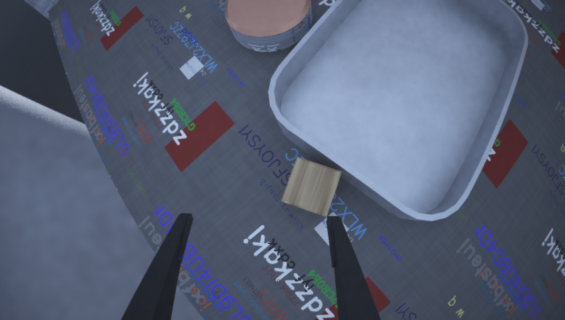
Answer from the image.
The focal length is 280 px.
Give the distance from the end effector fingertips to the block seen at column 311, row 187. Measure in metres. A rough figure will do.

0.09 m

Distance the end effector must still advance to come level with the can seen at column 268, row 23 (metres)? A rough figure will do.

0.18 m

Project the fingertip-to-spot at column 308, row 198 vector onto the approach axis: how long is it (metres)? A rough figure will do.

0.06 m

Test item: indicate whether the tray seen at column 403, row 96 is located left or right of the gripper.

right

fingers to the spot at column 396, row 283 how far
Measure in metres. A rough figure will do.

0.16 m

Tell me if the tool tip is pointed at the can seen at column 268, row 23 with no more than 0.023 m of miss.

no

